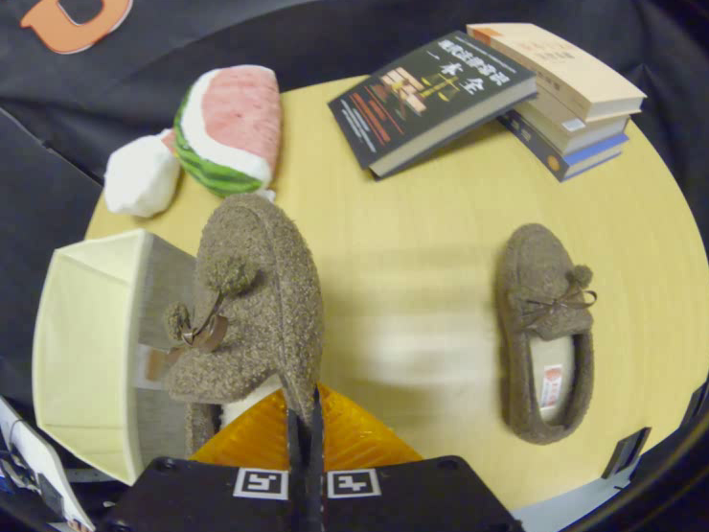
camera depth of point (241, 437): 8.6 cm
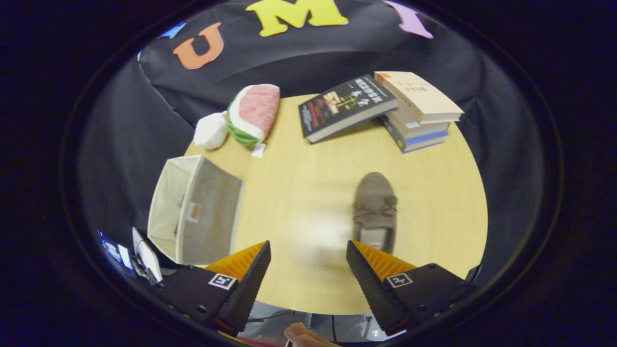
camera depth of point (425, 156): 33.8 cm
